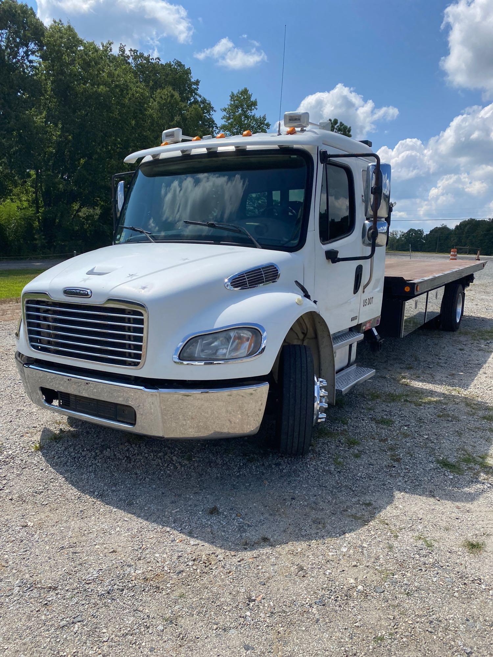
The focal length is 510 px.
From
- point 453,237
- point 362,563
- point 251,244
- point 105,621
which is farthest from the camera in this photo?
point 453,237

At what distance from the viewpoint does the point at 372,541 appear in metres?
2.98

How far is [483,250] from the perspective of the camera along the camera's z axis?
5803 centimetres

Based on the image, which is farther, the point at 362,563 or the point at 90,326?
the point at 90,326

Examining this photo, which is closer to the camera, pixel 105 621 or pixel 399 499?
pixel 105 621

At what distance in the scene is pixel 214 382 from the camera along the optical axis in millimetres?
3262

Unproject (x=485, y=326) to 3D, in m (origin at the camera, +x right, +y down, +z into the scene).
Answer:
(4.79, -0.04, 10.24)

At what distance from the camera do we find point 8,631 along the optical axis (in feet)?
7.47

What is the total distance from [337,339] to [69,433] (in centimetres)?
256

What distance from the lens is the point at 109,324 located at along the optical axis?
328cm

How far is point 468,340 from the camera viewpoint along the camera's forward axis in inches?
348

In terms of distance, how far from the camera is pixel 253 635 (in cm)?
228

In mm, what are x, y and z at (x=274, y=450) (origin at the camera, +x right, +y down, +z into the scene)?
(224, 972, 4090)

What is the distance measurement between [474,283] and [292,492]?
18018 mm

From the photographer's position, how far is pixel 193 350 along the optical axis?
10.4 feet

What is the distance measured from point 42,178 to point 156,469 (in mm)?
31368

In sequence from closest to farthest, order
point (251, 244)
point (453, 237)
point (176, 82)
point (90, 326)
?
point (90, 326), point (251, 244), point (176, 82), point (453, 237)

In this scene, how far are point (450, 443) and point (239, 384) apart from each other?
2292 millimetres

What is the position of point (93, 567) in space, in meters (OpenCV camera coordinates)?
(-0.81, 1.26, 2.70)

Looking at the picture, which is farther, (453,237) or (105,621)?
(453,237)

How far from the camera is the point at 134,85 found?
34.5 meters

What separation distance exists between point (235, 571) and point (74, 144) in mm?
33203

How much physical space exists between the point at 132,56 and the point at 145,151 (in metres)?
50.0
